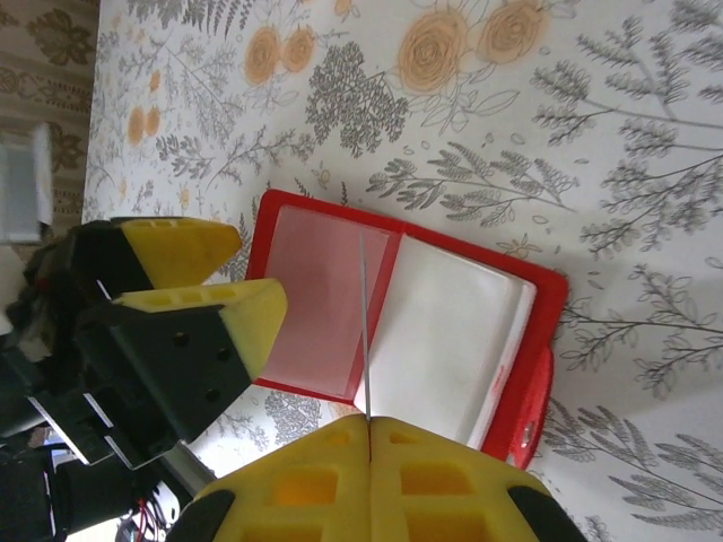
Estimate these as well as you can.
Of the surface at (670, 207) and the wallet at (441, 328), nearest the camera position is the surface at (670, 207).
The real-world distance between the wallet at (441, 328) and the surface at (41, 267) is approximately 186 mm.
As for the surface at (404, 254) and the surface at (670, 392), the farther away is the surface at (404, 254).
The surface at (44, 41) is farther from the camera than the surface at (700, 503) by 412 mm.
The depth of the surface at (41, 267) is 197 mm.
Looking through the camera, the surface at (449, 63) is about 213 mm away.
